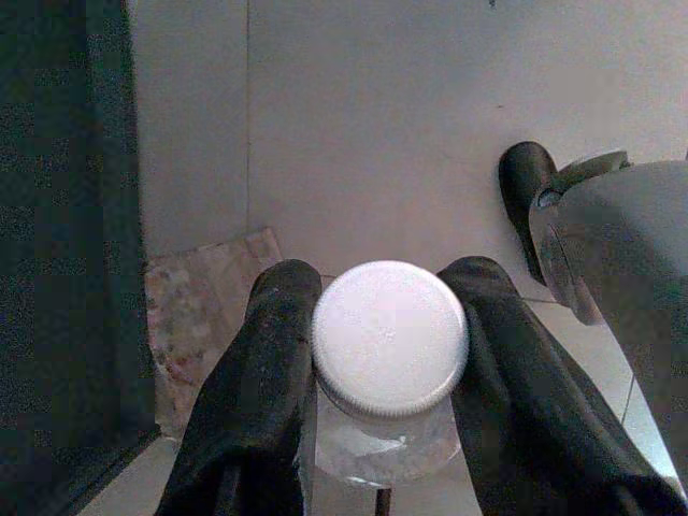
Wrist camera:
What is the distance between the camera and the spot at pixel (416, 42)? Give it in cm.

61.4

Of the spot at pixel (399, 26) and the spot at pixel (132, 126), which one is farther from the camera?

spot at pixel (132, 126)

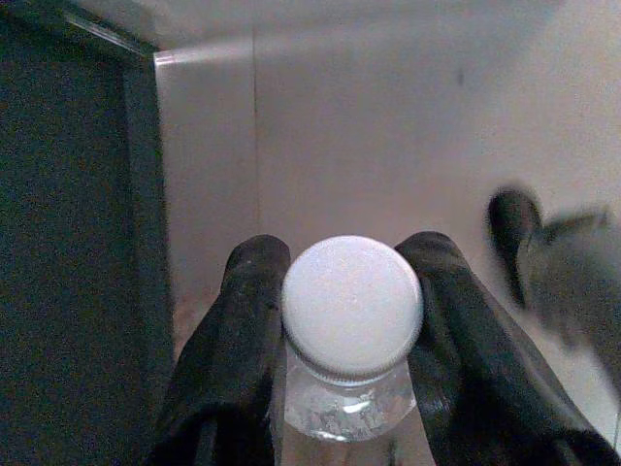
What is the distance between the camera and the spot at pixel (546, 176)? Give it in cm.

60.7

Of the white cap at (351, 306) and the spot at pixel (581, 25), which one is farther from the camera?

spot at pixel (581, 25)

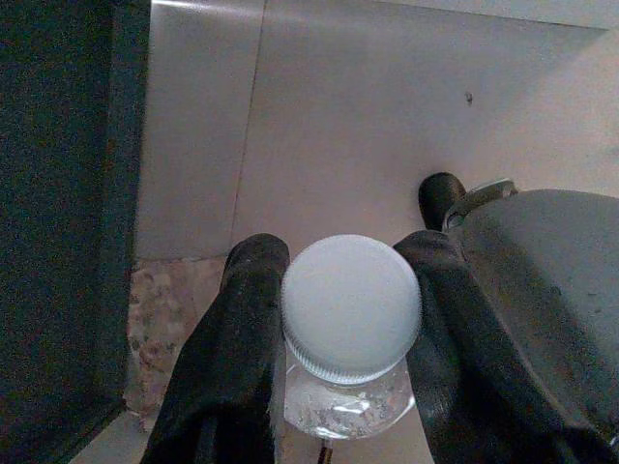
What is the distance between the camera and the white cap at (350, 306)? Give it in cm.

7.6

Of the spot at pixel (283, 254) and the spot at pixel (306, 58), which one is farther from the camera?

spot at pixel (306, 58)

